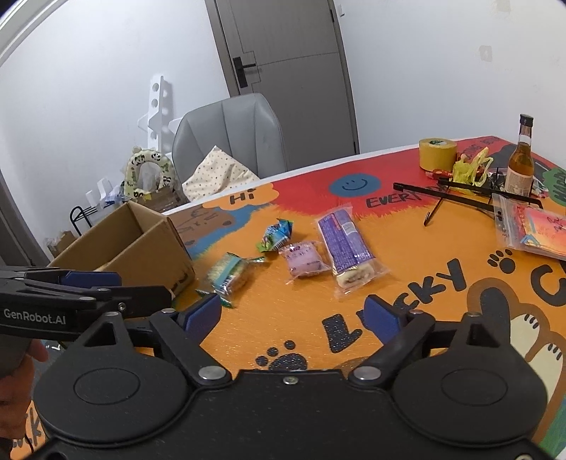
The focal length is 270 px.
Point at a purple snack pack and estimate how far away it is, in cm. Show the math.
Position in the image: (348, 251)
Edges: (326, 246), (358, 233)
Apparent size = sqrt((358 - 326)**2 + (246 - 233)**2) = 35 px
True size ~ 4.0 cm
Depth = focal length * true size / apparent size = 270 * 4.0 / 35 = 30.9 cm
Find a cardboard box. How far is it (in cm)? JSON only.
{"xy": [136, 243], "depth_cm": 26.0}
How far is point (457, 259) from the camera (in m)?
0.271
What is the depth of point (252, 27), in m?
1.408
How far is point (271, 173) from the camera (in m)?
1.032
